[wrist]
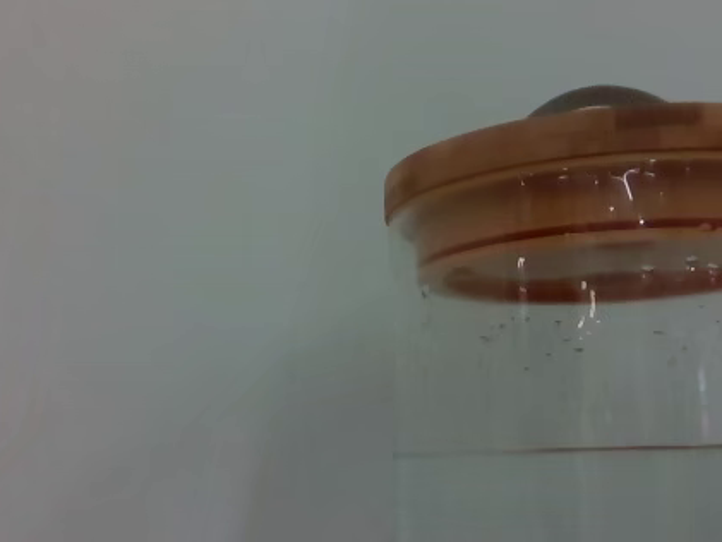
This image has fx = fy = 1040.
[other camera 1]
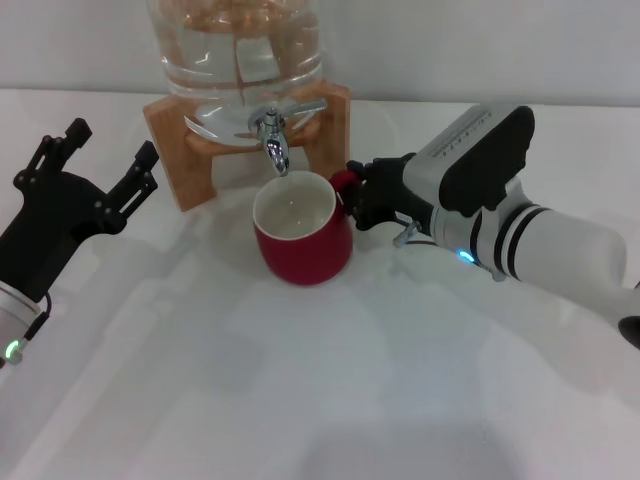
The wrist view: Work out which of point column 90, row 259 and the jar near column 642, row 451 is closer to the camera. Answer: Measured from the camera, the closer of point column 90, row 259 and the jar near column 642, row 451 is the jar near column 642, row 451.
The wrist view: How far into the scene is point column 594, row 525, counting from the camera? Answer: Point column 594, row 525 appears at a camera distance of 296 mm.
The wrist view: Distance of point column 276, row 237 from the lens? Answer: Seen from the camera, point column 276, row 237 lies at a depth of 450 mm.
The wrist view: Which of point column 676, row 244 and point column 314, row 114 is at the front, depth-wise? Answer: In the comparison between point column 676, row 244 and point column 314, row 114, the closer to the camera is point column 676, row 244.
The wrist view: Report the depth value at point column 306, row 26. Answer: Point column 306, row 26 lies at roughly 470 mm from the camera.
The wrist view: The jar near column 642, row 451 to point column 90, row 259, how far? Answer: The direct distance between the jar near column 642, row 451 and point column 90, row 259 works out to 245 mm.
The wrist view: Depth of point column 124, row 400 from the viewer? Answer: From the lens, point column 124, row 400 is about 429 mm away.
